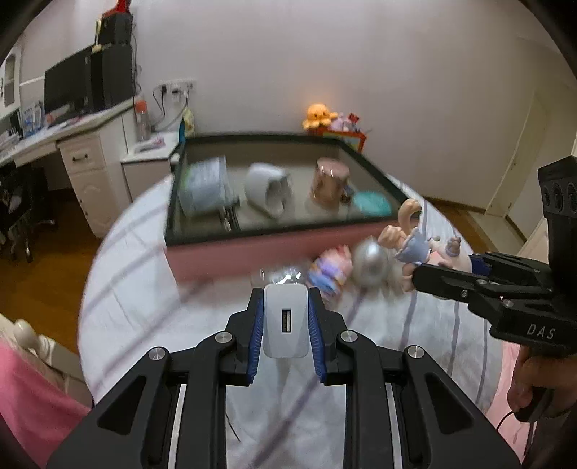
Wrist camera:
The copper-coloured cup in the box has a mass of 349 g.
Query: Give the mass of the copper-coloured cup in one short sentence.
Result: The copper-coloured cup has a mass of 349 g.
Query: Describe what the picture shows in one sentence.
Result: A black gripper holds a small white block with a slot in front of an open pink box of assorted items on a white table, with a desk and a pale wall behind.
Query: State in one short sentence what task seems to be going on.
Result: A gripper seems to be moving a small white object near an open box of items on a table.
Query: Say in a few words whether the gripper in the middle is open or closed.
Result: Closed around an object
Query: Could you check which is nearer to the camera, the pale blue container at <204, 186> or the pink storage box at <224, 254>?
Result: The pink storage box
